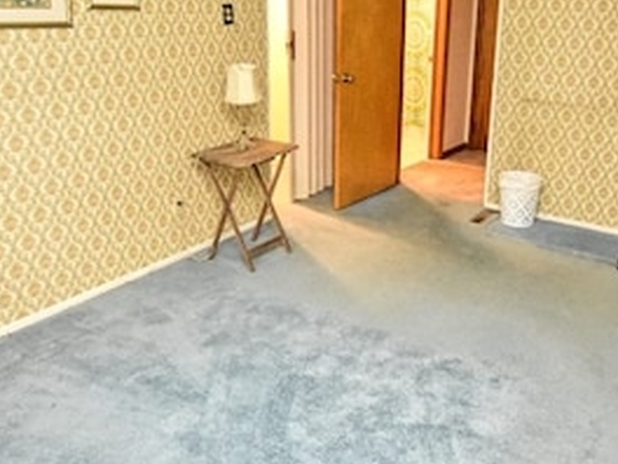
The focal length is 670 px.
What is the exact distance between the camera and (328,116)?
526 centimetres

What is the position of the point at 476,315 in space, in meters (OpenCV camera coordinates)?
(0.85, 0.41, 3.36)

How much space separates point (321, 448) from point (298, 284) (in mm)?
1366

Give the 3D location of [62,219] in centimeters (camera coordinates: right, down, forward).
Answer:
(-119, -8, 335)

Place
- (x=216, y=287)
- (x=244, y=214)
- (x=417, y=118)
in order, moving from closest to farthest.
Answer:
(x=216, y=287), (x=244, y=214), (x=417, y=118)

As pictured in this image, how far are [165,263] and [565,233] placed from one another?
260 cm

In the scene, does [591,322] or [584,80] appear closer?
[591,322]

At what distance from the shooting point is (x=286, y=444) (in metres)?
2.46

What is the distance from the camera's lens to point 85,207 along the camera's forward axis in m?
3.45

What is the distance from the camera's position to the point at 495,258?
4.04 metres

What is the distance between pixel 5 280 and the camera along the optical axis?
3183mm

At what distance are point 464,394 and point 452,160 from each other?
3898mm

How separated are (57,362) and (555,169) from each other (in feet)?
10.9

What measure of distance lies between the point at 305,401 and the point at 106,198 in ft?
5.17

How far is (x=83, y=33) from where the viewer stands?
3233 mm

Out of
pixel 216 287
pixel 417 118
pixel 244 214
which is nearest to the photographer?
pixel 216 287

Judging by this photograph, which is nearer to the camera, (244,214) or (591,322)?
(591,322)

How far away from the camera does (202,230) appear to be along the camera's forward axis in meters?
4.15

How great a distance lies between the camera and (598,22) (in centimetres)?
411

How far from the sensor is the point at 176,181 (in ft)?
12.8

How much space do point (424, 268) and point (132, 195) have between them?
1693 mm

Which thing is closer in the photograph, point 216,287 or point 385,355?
point 385,355

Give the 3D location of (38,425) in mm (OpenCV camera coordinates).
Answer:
(-978, 695, 2582)
